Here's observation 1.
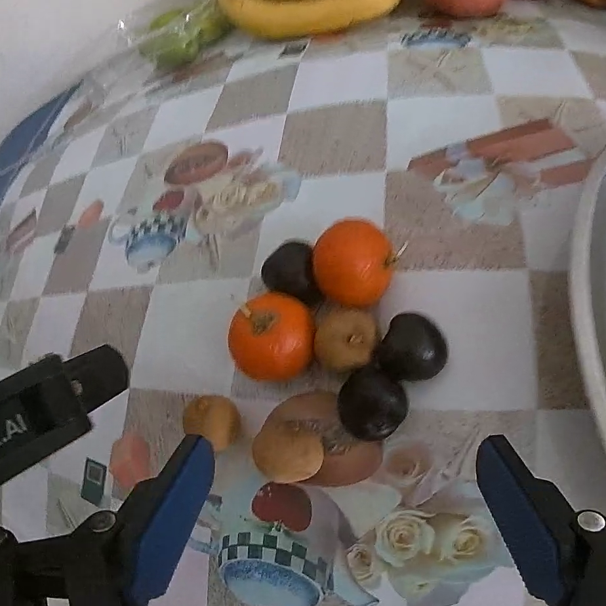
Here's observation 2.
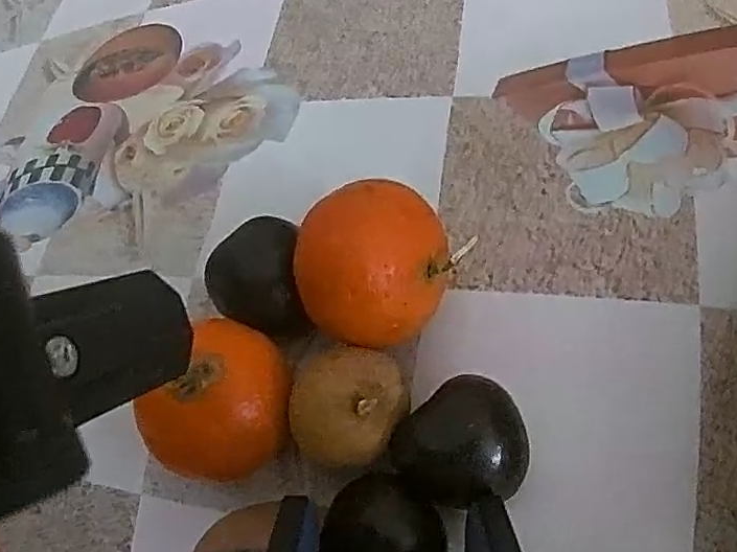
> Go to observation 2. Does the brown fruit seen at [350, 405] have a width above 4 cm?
No
